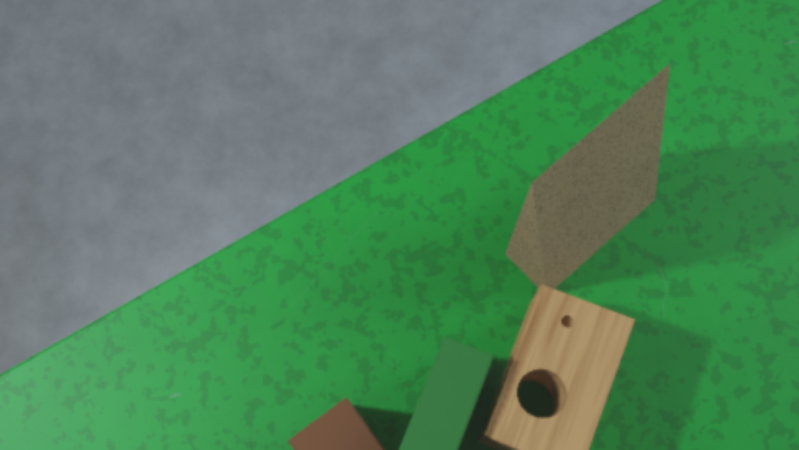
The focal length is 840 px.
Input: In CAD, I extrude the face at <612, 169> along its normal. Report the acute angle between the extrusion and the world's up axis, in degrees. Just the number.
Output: 74
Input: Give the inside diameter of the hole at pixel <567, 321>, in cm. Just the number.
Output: 0.5
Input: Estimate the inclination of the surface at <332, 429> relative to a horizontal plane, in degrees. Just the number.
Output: 0
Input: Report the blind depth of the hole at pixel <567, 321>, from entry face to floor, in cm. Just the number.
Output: 0.3
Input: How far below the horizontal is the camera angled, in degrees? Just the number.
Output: 72
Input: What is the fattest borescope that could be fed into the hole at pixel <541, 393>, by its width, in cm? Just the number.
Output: 2.0
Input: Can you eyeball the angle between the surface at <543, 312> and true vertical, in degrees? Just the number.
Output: 89
